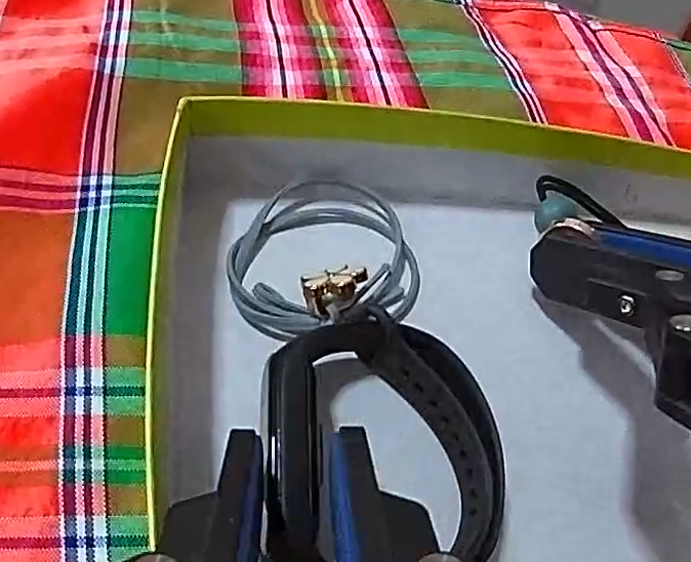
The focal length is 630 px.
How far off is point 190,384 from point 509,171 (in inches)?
4.60

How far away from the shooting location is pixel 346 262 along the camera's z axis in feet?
0.57

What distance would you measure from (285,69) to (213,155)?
0.07 m

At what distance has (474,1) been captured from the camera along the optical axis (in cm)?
28.5

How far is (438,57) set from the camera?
24.2cm

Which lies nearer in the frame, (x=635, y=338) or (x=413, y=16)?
(x=635, y=338)

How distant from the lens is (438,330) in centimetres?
16.9

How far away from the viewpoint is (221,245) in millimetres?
168

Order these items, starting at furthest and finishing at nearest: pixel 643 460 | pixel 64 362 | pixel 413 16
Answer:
pixel 413 16 > pixel 643 460 > pixel 64 362

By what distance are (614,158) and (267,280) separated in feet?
0.40

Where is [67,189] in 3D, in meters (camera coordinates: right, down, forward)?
(-0.079, -0.027, 0.167)

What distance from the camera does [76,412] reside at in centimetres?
13.3

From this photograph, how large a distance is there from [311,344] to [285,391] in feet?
0.04

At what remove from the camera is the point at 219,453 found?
0.14 metres

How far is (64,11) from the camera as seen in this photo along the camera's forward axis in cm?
21.0

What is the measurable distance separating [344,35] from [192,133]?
10.5 centimetres

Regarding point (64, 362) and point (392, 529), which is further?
point (64, 362)

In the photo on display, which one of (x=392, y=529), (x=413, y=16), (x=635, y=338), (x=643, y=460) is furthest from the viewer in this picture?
(x=413, y=16)

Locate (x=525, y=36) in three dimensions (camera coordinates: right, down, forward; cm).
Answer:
(8.7, -11.5, 27.4)

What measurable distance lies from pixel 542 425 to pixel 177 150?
118 millimetres

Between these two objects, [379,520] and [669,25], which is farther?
[669,25]

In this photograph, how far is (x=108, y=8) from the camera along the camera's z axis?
0.701 feet

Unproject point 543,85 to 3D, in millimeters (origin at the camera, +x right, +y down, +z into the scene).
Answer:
(85, -82, 249)
